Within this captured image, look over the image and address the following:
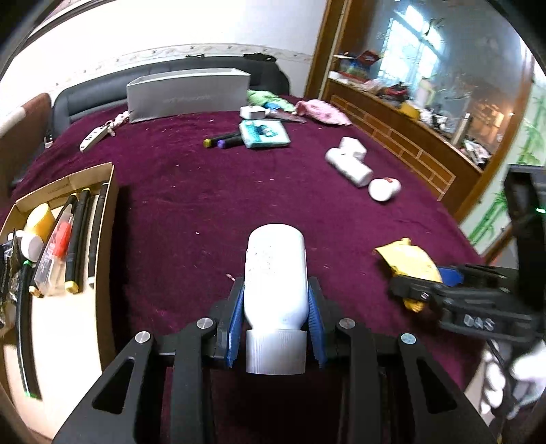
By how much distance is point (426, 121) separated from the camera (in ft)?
2.231

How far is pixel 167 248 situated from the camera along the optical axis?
17.5 centimetres

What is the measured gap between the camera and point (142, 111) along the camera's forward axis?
337 millimetres

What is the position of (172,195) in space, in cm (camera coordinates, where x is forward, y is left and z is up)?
(22.0, 11.7, 4.1)

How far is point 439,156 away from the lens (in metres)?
0.660

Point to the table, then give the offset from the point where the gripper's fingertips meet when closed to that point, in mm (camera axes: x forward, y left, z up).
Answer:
(191, 191), offset (100, 96, 81)

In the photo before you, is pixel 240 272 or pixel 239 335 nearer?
pixel 239 335

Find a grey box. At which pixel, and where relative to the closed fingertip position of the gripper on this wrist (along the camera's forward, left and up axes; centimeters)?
[188,94], offset (22.6, 18.6, 33.2)

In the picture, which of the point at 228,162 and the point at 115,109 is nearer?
the point at 228,162

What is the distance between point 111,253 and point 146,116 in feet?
1.187

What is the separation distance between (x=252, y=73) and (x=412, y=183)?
1368 millimetres

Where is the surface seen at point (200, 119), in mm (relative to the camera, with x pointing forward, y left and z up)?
(383, 157, 240)

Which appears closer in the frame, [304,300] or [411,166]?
[304,300]

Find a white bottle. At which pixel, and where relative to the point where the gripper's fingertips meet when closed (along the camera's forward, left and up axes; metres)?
(275, 273), offset (-0.034, -0.001, 0.015)

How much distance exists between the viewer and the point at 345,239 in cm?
22.3

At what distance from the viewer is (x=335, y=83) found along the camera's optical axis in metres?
1.093

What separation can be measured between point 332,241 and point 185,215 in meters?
0.158

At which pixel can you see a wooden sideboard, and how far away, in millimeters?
(410, 137), 755 millimeters

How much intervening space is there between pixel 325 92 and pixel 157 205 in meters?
1.491

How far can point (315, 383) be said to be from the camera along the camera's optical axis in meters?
0.121

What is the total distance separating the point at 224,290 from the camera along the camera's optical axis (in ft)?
0.525
